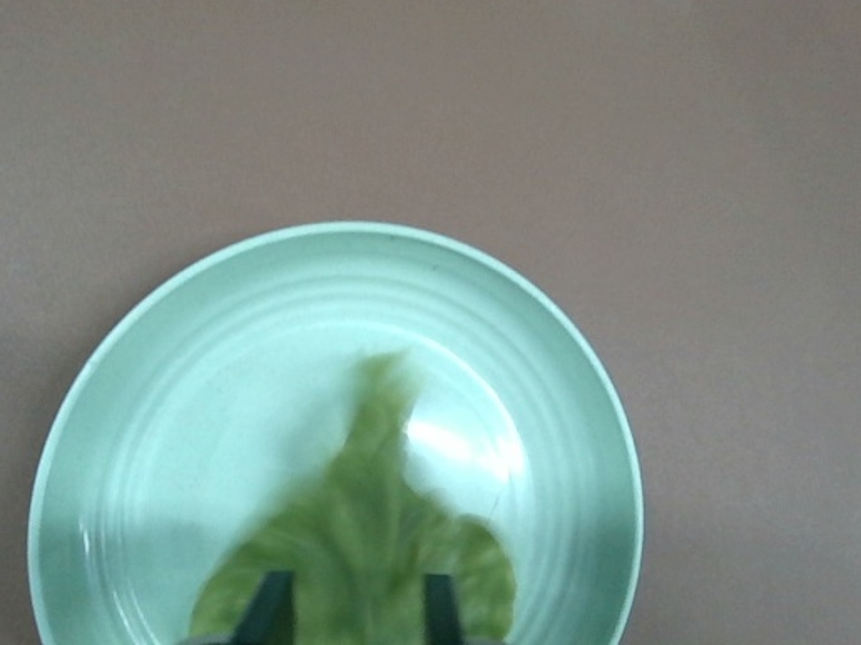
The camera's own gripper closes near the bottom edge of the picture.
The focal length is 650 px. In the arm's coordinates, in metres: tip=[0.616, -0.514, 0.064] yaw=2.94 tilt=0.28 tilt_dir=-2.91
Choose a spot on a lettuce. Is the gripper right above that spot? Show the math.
Lettuce: at (360, 528)
Where the gripper would land: (331, 582)
Offset right in the picture ≈ 0.011 m
Offset up in the picture ≈ 0.016 m
Picture right, in the arm's axes = (cos(yaw), sin(yaw)) = (cos(2.94), sin(2.94)) = (-0.980, 0.200)
Picture up, in the arm's axes = (-sin(yaw), cos(yaw)) = (-0.200, -0.980)
Move = offset right * picture right + offset up * picture up = 0.011 * (-0.980, 0.200) + 0.016 * (-0.200, -0.980) = (-0.014, -0.013) m
New position = tip + move = (0.616, -0.514) + (-0.014, -0.013) = (0.602, -0.527) m
Distance to move = sqrt((-0.014)^2 + (-0.013)^2) = 0.019 m
Lined up (within 0.02 m)? 0.019 < 0.02, so yes
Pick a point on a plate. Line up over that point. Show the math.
Plate: at (178, 411)
Where the gripper would land: (331, 582)
Offset right in the picture ≈ -0.048 m
Offset up in the picture ≈ 0.055 m
Picture right, in the arm's axes = (cos(yaw), sin(yaw)) = (cos(2.94), sin(2.94)) = (-0.980, 0.200)
Picture up, in the arm's axes = (-sin(yaw), cos(yaw)) = (-0.200, -0.980)
Move = offset right * picture right + offset up * picture up = -0.048 * (-0.980, 0.200) + 0.055 * (-0.200, -0.980) = (0.036, -0.064) m
New position = tip + move = (0.616, -0.514) + (0.036, -0.064) = (0.652, -0.578) m
Distance to move = sqrt(0.036^2 + (-0.064)^2) = 0.073 m
Lined up to begin with (within 0.02 m)? 0.073 >= 0.02, so no
